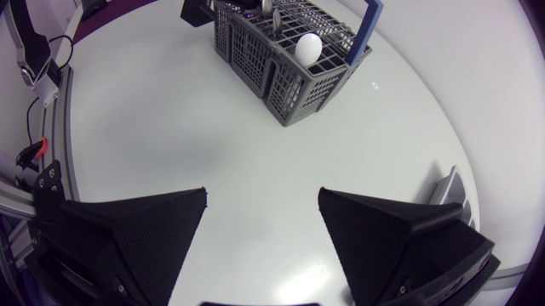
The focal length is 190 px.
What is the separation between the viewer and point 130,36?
33.6cm

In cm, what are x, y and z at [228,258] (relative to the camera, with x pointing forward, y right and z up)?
(21.0, -4.5, -14.6)

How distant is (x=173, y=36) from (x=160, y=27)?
0.223ft

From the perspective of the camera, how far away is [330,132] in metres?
0.304

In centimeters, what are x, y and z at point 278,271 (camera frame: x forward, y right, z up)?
(21.2, 1.9, -16.8)

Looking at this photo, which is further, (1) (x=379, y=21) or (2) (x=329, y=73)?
(1) (x=379, y=21)

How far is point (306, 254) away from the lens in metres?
0.225

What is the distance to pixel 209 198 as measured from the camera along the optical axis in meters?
0.237

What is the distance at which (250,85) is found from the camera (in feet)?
0.994

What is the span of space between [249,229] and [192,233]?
15.6 cm

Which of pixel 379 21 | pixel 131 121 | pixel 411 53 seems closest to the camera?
pixel 131 121

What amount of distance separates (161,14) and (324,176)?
55.1cm

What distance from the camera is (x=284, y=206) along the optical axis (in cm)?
24.8

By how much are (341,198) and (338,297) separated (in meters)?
0.248

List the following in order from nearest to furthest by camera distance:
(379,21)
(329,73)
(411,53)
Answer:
1. (329,73)
2. (411,53)
3. (379,21)

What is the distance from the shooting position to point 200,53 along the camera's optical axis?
1.089 ft

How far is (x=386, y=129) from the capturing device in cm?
32.9

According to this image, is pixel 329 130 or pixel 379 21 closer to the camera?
pixel 329 130

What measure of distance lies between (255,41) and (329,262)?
0.319m

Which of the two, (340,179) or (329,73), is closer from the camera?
(329,73)

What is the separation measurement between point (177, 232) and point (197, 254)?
0.175m

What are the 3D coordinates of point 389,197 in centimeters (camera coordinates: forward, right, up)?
(27.4, 21.5, -9.4)

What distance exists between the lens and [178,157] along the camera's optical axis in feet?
0.824
